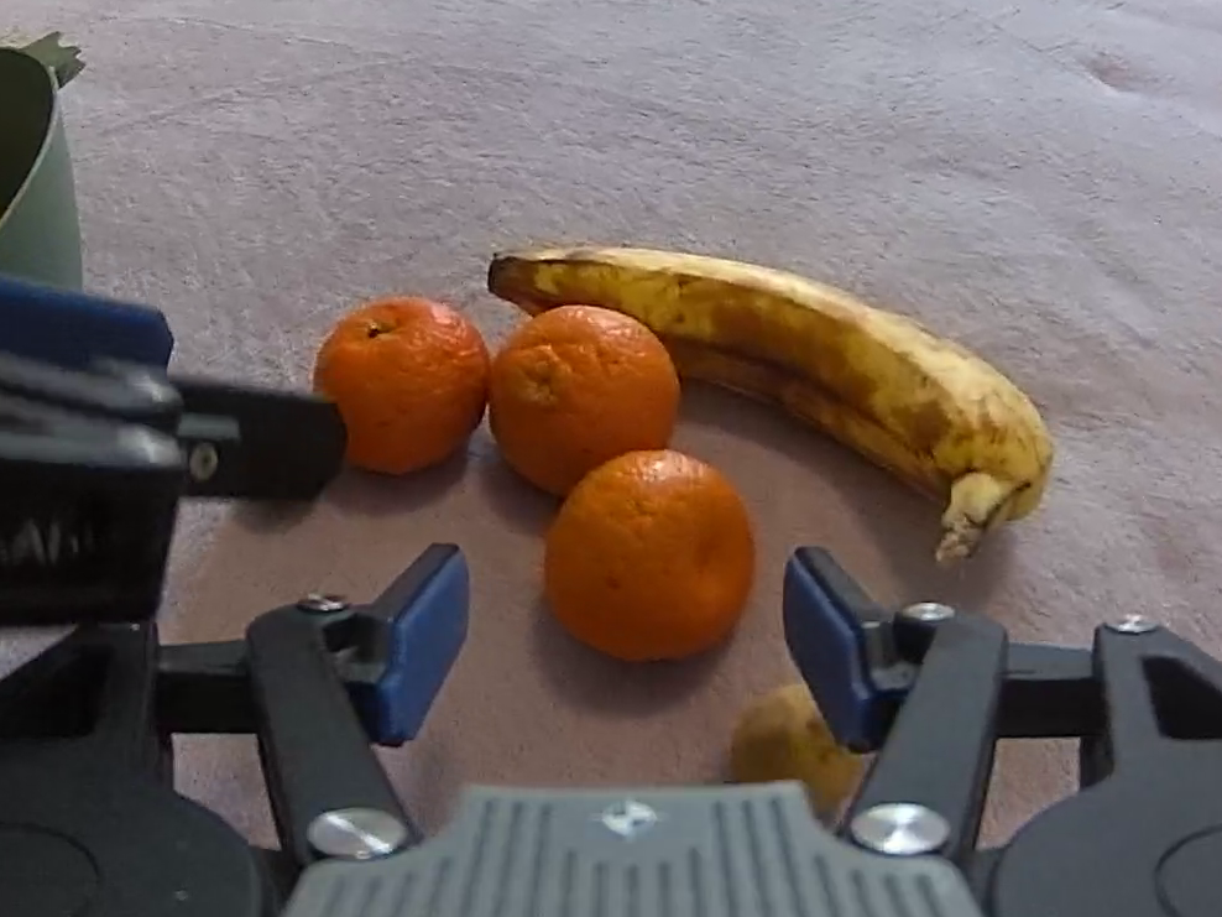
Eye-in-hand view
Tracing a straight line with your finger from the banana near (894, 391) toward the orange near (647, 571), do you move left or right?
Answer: left
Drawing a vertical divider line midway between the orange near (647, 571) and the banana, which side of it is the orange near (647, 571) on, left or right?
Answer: left
